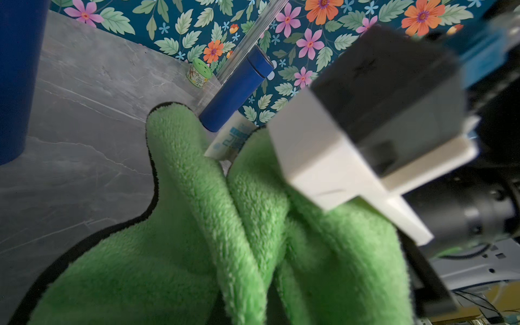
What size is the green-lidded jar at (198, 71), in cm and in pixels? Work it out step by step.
Real span ≈ 6.9 cm
Edge pixels: (190, 81), (206, 64)
Span in the image = √((206 − 190)² + (81 − 64)²) = 23 px
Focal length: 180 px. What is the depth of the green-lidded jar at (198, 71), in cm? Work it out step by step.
Depth = focal length × real span ÷ span in the image = 180 × 6.9 ÷ 23 = 54.0 cm
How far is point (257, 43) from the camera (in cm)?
69.7
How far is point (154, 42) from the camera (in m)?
0.52
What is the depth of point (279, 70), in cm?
68.5
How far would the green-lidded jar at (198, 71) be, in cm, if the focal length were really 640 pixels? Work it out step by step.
Depth = focal length × real span ÷ span in the image = 640 × 6.9 ÷ 23 = 192.0 cm
